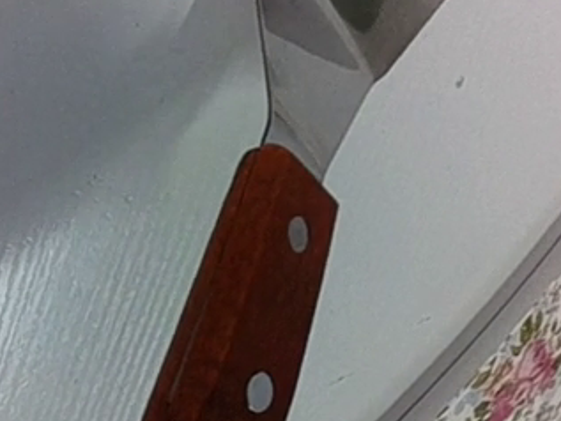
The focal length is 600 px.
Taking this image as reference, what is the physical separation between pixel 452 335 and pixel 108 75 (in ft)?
0.635

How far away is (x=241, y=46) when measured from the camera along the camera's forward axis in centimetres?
15.3

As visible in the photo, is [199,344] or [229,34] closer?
[199,344]

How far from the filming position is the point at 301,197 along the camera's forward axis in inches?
4.45

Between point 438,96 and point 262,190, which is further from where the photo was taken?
point 438,96

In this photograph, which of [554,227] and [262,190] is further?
[554,227]

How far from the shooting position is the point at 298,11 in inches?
6.25

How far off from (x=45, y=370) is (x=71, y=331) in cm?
1.4

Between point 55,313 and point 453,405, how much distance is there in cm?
21.1

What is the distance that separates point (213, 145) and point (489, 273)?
0.518ft

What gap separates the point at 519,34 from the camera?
0.218 m

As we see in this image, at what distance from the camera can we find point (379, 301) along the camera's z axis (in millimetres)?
221

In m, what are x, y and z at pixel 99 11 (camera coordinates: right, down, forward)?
(-0.041, -0.046, 0.129)

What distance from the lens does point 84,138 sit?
0.450ft

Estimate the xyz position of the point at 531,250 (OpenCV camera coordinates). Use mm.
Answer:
(123, 19, 277)

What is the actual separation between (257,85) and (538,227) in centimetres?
17.9

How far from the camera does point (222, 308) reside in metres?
0.097

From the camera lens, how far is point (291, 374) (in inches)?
4.10

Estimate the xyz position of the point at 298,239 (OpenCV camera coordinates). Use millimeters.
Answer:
(3, 5, 110)

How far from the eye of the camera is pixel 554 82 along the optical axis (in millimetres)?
243

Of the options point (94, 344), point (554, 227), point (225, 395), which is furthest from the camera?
point (554, 227)

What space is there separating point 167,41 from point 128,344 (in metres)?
0.084

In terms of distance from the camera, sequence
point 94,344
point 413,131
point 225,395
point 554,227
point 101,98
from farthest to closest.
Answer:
point 554,227
point 413,131
point 94,344
point 101,98
point 225,395
